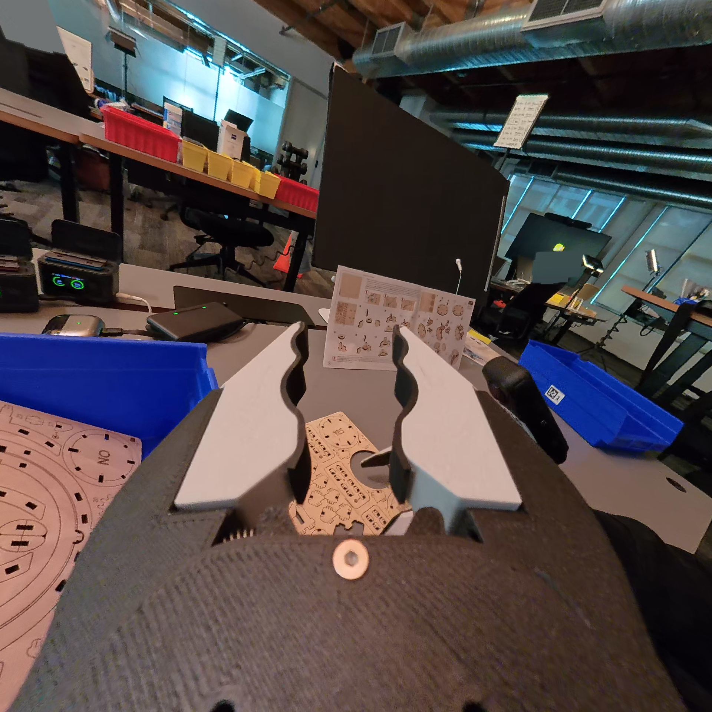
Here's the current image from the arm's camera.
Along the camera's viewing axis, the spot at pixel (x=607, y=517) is 31 cm out.
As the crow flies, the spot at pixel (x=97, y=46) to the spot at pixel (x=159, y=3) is 121 cm.
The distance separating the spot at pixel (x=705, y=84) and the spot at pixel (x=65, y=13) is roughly 809 cm.
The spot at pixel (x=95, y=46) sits 455 cm from the camera.
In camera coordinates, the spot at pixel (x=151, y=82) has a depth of 498 cm.
